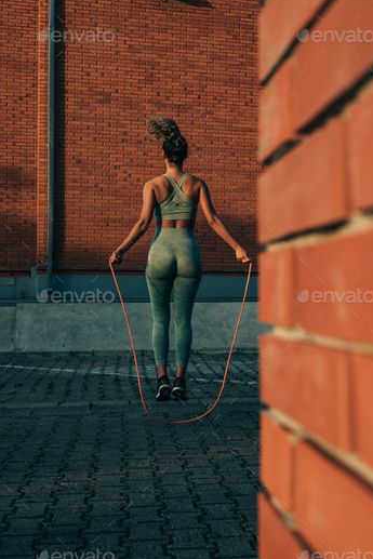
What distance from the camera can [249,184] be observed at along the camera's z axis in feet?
50.1

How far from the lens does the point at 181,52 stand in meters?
14.9

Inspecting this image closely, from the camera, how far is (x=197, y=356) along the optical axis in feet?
35.7

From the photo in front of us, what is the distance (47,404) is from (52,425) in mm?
986

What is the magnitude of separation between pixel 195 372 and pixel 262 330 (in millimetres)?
3057

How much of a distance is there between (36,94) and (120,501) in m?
13.4

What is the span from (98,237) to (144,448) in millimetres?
9961

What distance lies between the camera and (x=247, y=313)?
1206 cm

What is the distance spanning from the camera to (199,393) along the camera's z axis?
7060mm

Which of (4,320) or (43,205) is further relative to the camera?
(43,205)

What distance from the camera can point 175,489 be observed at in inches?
147

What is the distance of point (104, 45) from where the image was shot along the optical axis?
14.5 metres

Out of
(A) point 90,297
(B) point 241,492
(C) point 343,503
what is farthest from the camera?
(A) point 90,297

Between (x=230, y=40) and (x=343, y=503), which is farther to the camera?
(x=230, y=40)

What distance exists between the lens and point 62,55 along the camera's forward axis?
565 inches

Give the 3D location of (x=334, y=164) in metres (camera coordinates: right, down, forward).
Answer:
(0.17, -0.14, 0.83)

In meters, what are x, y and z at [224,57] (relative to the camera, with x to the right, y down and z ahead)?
(0.81, -4.72, 15.15)

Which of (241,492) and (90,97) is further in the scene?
(90,97)

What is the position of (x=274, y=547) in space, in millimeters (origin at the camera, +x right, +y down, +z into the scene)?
(145, 444, 1163)

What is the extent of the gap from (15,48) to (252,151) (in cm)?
554

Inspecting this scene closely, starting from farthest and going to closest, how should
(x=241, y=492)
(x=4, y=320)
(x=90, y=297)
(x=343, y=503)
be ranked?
(x=90, y=297)
(x=4, y=320)
(x=241, y=492)
(x=343, y=503)

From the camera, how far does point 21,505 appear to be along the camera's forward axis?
345 cm

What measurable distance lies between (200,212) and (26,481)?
1162cm
